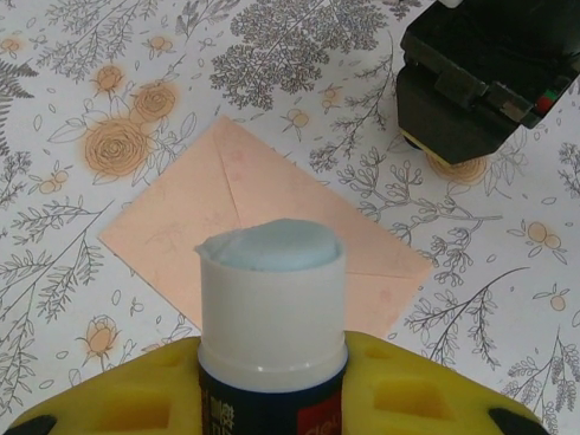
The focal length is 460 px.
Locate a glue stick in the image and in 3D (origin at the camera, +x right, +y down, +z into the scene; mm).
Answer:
[270, 316], at (-3, 14, 65)

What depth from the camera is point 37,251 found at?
26.0 centimetres

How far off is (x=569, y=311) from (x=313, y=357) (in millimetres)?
255

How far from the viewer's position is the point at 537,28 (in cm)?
17.9

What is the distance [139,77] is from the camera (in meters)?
0.310

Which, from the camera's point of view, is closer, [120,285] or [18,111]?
[120,285]

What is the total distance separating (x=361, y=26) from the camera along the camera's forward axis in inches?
13.37

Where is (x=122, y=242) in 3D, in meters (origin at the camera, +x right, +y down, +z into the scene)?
(-0.098, 0.015, 0.264)

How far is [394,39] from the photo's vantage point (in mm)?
337

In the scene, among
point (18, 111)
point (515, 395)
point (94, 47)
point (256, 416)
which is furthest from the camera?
point (94, 47)

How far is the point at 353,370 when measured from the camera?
0.253ft

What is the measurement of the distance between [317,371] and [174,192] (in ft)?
0.738

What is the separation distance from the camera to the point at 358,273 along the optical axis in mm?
268

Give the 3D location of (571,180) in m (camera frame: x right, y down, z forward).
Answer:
(0.178, -0.024, 0.301)

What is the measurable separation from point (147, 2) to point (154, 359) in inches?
12.93

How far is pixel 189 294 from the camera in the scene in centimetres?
25.6

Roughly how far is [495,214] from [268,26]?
0.669 ft

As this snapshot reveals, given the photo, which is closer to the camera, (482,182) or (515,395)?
(515,395)
